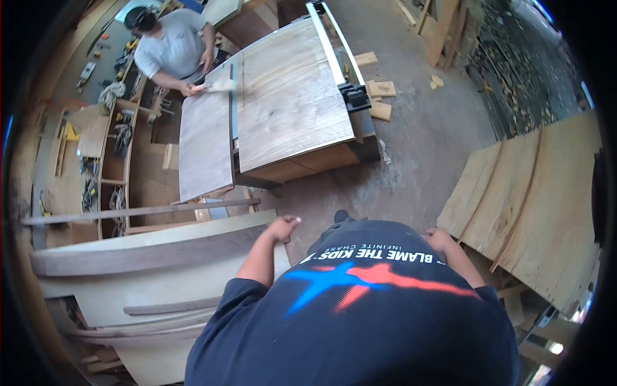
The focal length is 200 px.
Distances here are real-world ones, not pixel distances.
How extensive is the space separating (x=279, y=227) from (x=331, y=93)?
0.470 m

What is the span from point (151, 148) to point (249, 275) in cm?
191.2

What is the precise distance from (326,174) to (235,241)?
2.768 ft

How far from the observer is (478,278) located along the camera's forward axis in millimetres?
314

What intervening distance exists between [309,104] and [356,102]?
0.158m

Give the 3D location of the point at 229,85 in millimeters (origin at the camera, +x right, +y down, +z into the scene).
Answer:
(-310, -472, 680)

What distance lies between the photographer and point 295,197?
163.2cm

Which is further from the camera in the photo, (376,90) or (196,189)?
(376,90)

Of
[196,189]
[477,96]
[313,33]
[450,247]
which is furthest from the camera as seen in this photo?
[477,96]

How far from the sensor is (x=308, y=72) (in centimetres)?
61.6

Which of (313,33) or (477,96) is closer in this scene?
(313,33)

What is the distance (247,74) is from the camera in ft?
2.420

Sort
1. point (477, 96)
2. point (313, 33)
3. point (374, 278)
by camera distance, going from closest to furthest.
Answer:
1. point (374, 278)
2. point (313, 33)
3. point (477, 96)

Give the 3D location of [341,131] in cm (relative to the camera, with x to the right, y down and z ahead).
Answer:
(11.2, -20.3, 56.4)

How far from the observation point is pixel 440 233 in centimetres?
52.6

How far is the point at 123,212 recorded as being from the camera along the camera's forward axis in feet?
3.802

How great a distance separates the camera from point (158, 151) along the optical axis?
1593 mm

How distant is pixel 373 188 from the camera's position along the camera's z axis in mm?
1364

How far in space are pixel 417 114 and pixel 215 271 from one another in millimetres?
1872

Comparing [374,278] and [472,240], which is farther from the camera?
[472,240]

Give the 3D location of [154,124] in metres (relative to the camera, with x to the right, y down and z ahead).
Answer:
(-1.779, -0.888, 1.724)

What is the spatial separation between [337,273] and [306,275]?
42 mm

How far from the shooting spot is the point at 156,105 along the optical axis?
153.9 centimetres
